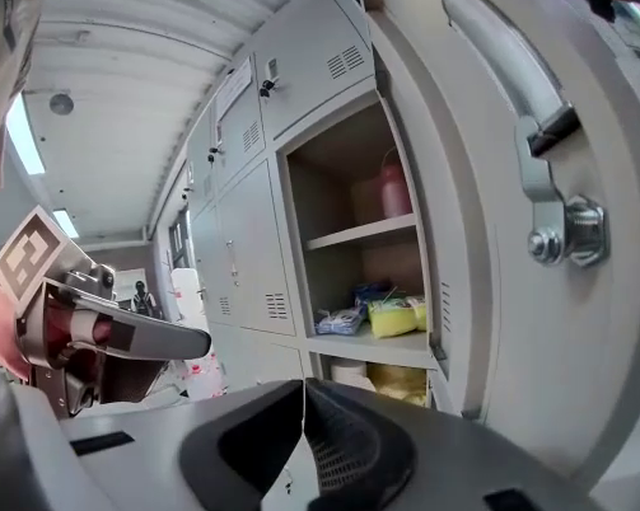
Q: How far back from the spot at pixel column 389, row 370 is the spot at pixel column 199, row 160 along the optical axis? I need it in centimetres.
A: 25.3 centimeters
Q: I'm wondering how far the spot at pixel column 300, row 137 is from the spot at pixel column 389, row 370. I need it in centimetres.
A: 58.9 centimeters
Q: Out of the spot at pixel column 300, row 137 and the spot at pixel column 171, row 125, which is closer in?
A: the spot at pixel column 300, row 137
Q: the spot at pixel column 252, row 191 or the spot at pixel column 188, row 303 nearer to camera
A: the spot at pixel column 252, row 191
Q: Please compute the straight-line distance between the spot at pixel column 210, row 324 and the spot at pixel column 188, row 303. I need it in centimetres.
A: 115.3 centimeters
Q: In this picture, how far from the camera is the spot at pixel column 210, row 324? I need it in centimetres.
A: 71.7 centimeters
